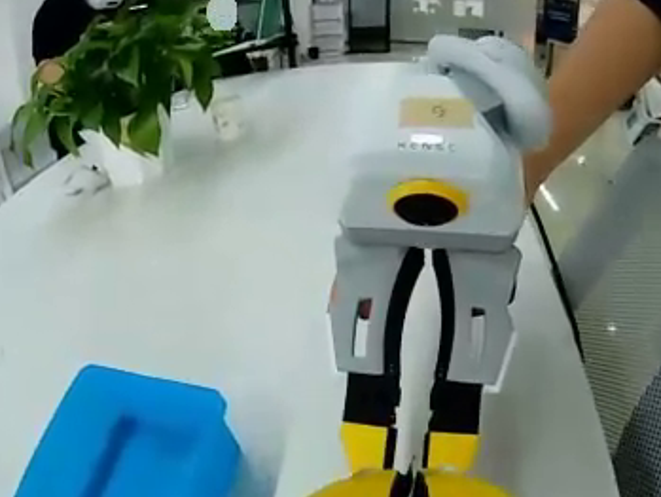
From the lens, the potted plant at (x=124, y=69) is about 46.0 centimeters away.
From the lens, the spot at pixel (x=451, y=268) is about 17.1 centimeters away.
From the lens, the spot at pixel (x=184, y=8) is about 53.8 centimeters away.
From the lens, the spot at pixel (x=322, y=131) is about 74.8 centimeters away.
